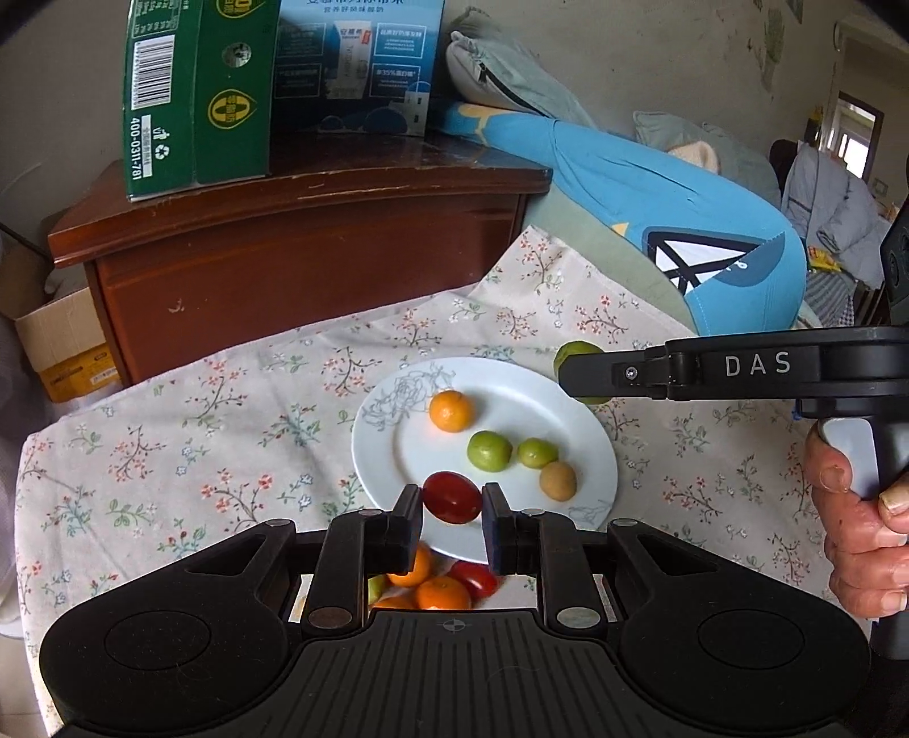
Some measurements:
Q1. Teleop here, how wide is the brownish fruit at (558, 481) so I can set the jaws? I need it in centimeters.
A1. Maybe 2.7cm.

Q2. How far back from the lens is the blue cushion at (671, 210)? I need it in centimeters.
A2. Close to 32.4cm.

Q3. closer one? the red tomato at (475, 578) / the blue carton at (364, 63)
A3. the red tomato

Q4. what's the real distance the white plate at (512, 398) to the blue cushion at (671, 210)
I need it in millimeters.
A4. Approximately 228mm.

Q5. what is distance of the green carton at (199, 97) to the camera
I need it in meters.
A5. The green carton at (199, 97) sits about 0.194m away.

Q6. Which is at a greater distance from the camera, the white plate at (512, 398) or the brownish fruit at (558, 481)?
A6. Probably the white plate.

